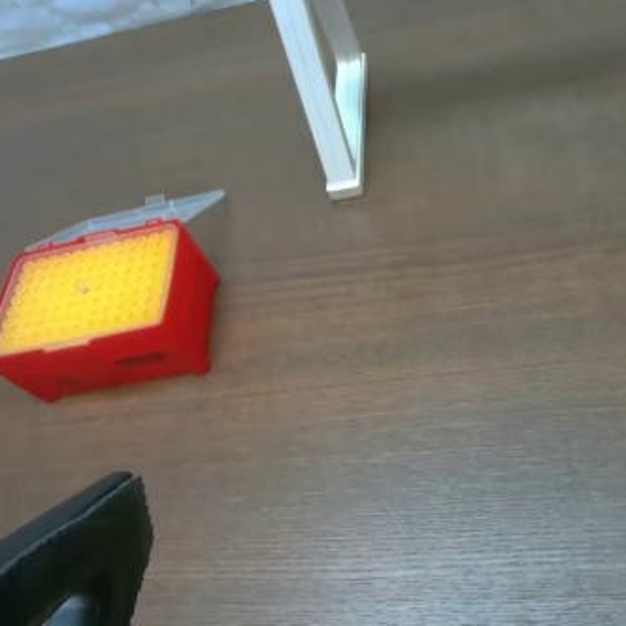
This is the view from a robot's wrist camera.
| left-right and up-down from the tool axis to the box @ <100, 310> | left 185 millimeters, down 110 millimeters |
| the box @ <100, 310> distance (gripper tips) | 329 millimeters |
